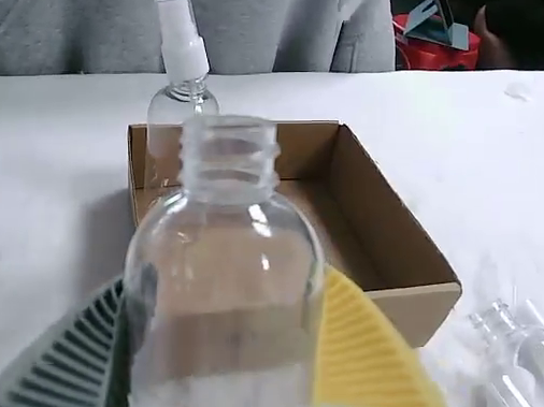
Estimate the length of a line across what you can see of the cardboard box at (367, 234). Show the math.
Real span ≈ 16.6 cm
Opposite edges: (284, 122), (437, 328)
Apparent span = √((437 − 284)² + (328 − 122)²) = 257 px
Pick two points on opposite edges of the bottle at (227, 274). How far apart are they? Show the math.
Real span ≈ 4.2 cm
Opposite edges: (125, 274), (321, 274)
Apparent span = 321 − 125 = 196 px
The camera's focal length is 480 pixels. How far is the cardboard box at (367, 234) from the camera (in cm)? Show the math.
Depth = focal length × real span ÷ apparent span = 480 × 16.6 ÷ 257 = 31.0 cm
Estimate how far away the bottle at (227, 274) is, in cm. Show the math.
Depth = focal length × real span ÷ apparent span = 480 × 4.2 ÷ 196 = 10.3 cm
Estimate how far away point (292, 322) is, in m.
0.095
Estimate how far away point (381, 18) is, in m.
0.521
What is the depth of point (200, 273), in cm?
9.4
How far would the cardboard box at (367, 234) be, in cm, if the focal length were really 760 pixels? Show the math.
Depth = focal length × real span ÷ apparent span = 760 × 16.6 ÷ 257 = 49.1 cm
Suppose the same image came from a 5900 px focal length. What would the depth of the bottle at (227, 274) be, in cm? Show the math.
Depth = focal length × real span ÷ apparent span = 5900 × 4.2 ÷ 196 = 126.4 cm
